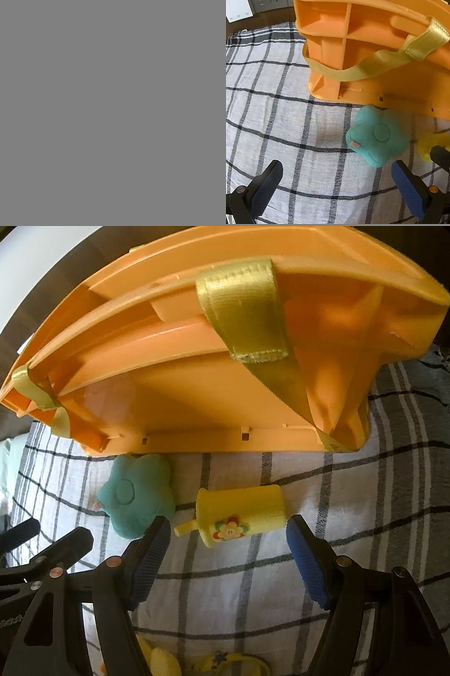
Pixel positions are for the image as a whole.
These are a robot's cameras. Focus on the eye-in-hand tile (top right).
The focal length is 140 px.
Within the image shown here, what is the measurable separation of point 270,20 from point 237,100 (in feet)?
0.573

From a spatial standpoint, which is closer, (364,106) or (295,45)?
(364,106)

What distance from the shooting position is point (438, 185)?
158mm

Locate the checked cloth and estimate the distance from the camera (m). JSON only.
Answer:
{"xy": [255, 114], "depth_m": 0.176}

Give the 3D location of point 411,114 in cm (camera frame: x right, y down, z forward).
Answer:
(11.2, 0.2, 18.5)

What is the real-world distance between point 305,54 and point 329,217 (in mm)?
218

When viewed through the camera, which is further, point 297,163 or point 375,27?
point 297,163

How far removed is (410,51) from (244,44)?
30.3 cm

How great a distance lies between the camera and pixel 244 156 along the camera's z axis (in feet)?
0.508

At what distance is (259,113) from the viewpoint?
0.178 m

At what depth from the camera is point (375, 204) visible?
0.496 ft

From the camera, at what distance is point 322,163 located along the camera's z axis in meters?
0.165

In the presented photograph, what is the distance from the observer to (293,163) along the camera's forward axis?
16.2 cm

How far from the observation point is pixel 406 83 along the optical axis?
14.8 cm

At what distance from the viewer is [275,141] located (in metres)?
0.169

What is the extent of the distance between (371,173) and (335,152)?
0.057m

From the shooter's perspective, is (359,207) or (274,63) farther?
(274,63)

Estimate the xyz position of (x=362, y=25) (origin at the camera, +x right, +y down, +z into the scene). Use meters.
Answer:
(0.017, -0.059, 0.077)
